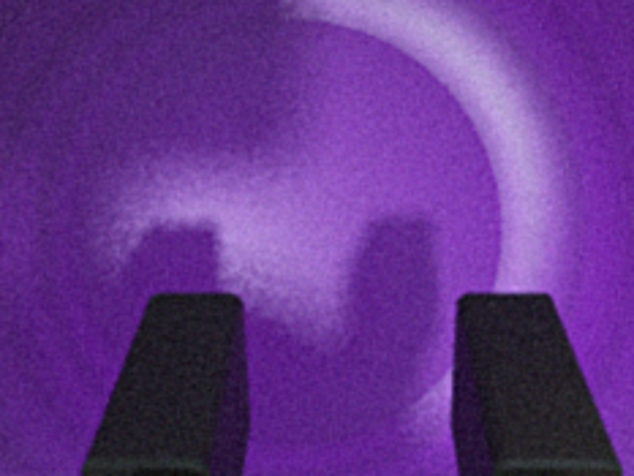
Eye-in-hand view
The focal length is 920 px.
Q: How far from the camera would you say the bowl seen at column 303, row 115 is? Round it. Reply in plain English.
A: Approximately 15 centimetres.
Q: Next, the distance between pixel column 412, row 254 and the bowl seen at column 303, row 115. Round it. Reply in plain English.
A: My estimate is 3 centimetres.
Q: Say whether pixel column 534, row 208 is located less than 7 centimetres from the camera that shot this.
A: No
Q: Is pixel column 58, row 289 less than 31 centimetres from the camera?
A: Yes
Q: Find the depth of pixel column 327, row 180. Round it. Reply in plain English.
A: Close to 15 centimetres.
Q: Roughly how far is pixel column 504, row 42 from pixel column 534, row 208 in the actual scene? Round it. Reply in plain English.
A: Looks like 3 centimetres.
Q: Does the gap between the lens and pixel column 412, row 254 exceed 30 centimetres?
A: No
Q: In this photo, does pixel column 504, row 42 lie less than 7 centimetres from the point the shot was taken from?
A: No
